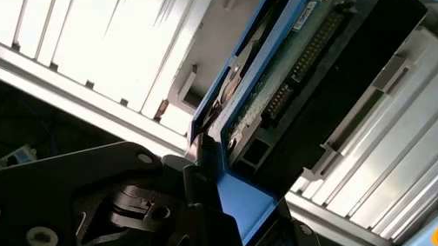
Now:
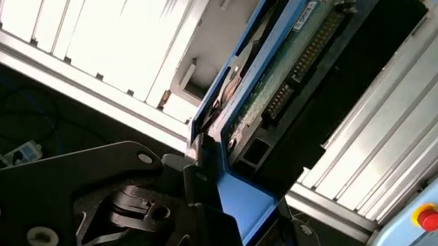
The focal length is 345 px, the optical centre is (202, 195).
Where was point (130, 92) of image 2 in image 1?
[124, 102]
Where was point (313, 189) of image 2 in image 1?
[324, 207]
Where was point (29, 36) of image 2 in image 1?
[10, 41]
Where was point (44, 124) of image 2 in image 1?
[39, 129]
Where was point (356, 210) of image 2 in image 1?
[370, 228]
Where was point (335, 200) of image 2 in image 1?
[347, 217]
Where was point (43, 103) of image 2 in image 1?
[37, 107]
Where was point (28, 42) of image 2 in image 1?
[9, 46]
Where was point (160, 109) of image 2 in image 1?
[157, 120]
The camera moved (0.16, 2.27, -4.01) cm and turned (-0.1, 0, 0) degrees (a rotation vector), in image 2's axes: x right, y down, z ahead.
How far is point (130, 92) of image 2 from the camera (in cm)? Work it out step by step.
Match in image 1: (124, 102)
Lens distortion: small
Corrected for the turn = (124, 102) rotated by (0.1, 0, 0) degrees = (124, 101)
Shift in y = 101 - 92 = 9 px, too small to triangulate
Depth by eye ≈ 42.1 cm
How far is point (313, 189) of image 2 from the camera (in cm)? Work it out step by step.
Match in image 1: (324, 207)
Lens distortion: small
Corrected for the turn = (324, 207) rotated by (0.1, 0, 0) degrees = (324, 206)
Shift in y = 206 - 189 = 17 px
Pixels from centre = 206 - 195 = 11 px
Depth = (focal length * move down - pixels from centre * move ahead) / shift = (345 * 2.27 - 11 * (-4.01)) / 17 = (783.15 - (-44.11)) / 17 = 827.26 / 17 = 48.7 cm
